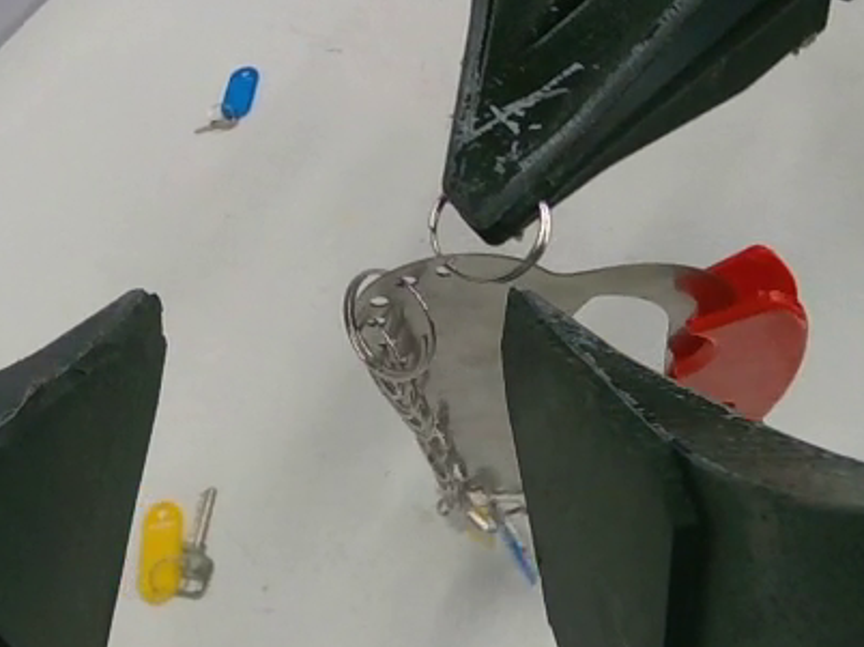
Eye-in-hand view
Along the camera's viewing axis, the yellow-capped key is 421 mm out.
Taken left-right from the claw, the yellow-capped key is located 86 mm left.
